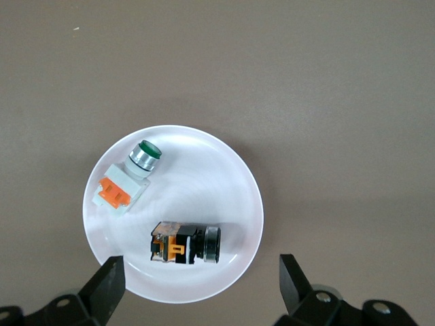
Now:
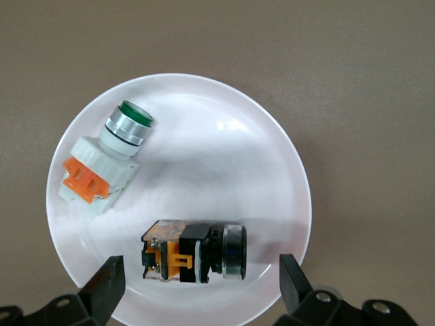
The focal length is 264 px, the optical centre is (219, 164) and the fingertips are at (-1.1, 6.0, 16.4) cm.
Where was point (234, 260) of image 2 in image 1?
[211, 250]
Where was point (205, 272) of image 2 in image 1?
[192, 257]
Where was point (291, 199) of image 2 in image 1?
[251, 210]
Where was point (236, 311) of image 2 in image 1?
[211, 285]
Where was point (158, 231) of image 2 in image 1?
[162, 229]
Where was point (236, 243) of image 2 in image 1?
[213, 239]
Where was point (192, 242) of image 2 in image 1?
[185, 237]
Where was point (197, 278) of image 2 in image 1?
[187, 261]
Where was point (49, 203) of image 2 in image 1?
[85, 206]
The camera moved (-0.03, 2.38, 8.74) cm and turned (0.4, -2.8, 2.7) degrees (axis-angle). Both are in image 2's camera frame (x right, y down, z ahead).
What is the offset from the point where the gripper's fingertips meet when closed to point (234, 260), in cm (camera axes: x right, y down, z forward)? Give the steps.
In image 1: (211, 250)
Lens distortion: small
Without the rotation = (211, 250) rotated by (-0.4, 2.8, -2.7) degrees = (228, 252)
Parallax in y = 252 - 260 = -8 px, too small to triangulate
Estimated depth ≈ 16.5 cm
Right of the camera = (x - centre x) * depth / focal length = (234 - 219) * 16.5 / 264 = 0.9 cm
Down from the camera = (y - centre y) * depth / focal length = (260 - 164) * 16.5 / 264 = 6.0 cm
From the fingertips = (right, down, depth) - fingertips = (0.9, 6.0, 16.5) - (-1.1, 6.0, 16.4) = (2.0, 0.0, 0.1) cm
Would closing now pinch that exact spot? maybe
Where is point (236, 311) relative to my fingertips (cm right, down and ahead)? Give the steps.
In image 1: (211, 285)
Lens distortion: small
Without the rotation = (211, 285) rotated by (-0.4, 2.8, -2.7) degrees = (230, 287)
Parallax in y = 287 - 311 = -24 px
Pixels from centre = 287 - 164 = 123 px
Depth = (focal length * move down - pixels from centre * move ahead) / parallax = (264 * 2.38 - 123 * 8.74) / (-24) = (628.32 - 1075.02) / (-24) = -446.7 / (-24) = 18.6 cm
Right of the camera = (x - centre x) * depth / focal length = (236 - 219) * 18.6 / 264 = 1.2 cm
Down from the camera = (y - centre y) * depth / focal length = (311 - 164) * 18.6 / 264 = 10.4 cm
From the fingertips = (right, down, depth) - fingertips = (1.2, 10.4, 18.6) - (-1.1, 6.0, 16.4) = (2.3, 4.4, 2.2) cm
Would closing now pinch that exact spot? no
